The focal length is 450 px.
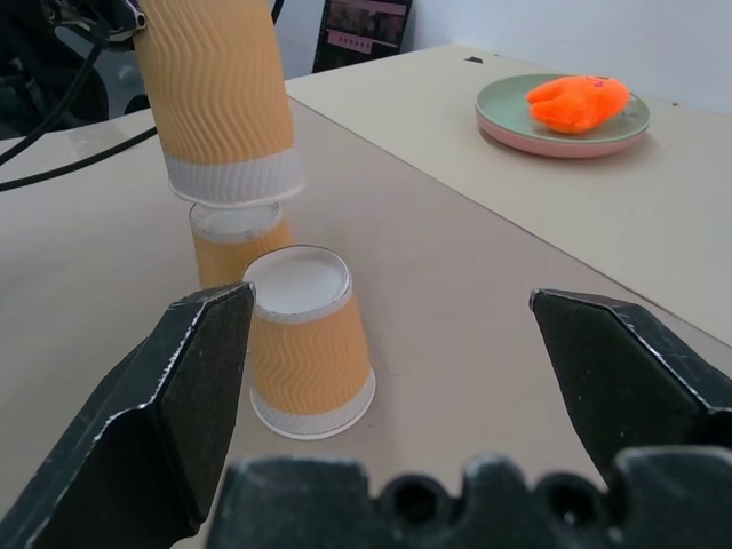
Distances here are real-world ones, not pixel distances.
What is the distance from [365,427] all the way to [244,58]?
0.638ft

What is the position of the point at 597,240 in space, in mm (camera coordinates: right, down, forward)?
(203, -26, 382)

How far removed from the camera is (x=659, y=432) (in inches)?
2.52

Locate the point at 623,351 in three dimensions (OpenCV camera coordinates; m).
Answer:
(0.042, 0.013, 0.070)

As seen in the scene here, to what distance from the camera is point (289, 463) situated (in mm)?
51

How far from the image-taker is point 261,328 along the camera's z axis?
0.205 m

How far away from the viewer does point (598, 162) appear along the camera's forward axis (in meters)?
0.487

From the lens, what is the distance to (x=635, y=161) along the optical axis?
48.9cm

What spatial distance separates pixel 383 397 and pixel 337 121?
0.439 metres

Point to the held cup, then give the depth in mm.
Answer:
[223, 97], 195 mm

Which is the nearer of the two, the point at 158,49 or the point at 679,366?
the point at 679,366

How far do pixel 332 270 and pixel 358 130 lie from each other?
401mm

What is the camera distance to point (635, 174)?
46.9 centimetres

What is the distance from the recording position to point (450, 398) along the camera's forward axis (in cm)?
26.5

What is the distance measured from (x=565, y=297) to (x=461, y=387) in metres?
0.193

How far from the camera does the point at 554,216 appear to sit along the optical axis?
1.354 ft

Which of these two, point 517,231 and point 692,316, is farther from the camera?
point 517,231

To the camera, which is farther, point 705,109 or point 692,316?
point 705,109
